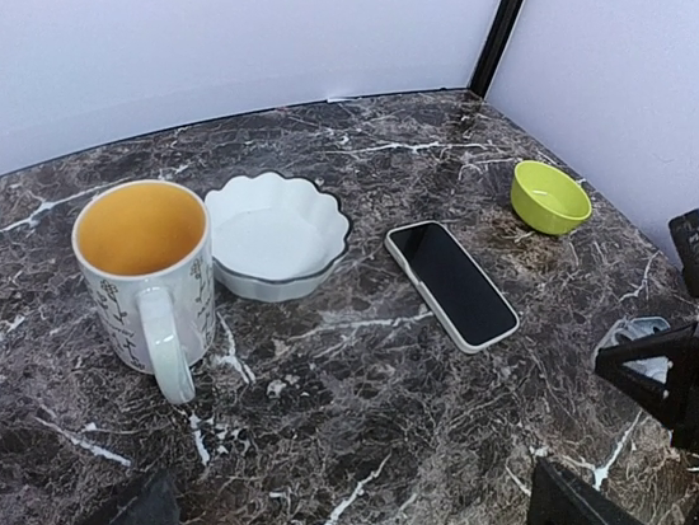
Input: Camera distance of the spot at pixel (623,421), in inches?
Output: 13.8
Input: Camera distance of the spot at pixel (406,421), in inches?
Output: 12.5
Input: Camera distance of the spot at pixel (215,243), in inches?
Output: 15.4
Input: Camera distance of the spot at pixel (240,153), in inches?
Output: 19.8
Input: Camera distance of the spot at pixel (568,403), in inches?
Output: 14.0
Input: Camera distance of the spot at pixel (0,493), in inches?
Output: 8.1
